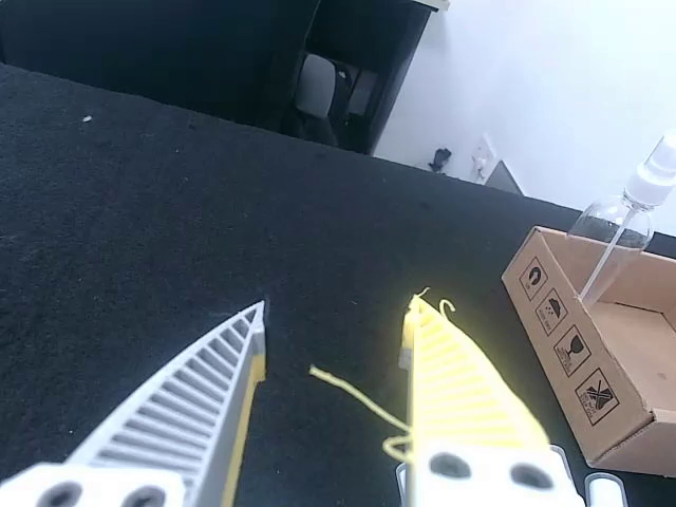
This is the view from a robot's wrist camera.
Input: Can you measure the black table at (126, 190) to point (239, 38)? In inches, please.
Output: Roughly 15.5 in.
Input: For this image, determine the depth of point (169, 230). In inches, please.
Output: Looks like 12.2 in.
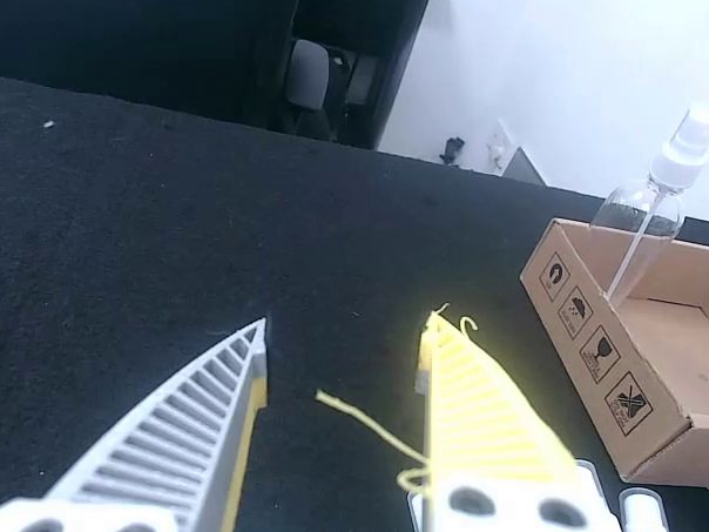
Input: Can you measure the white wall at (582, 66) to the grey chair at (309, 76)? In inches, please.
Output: Roughly 28.4 in.
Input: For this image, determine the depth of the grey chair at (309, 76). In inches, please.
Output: Looks like 31.8 in.
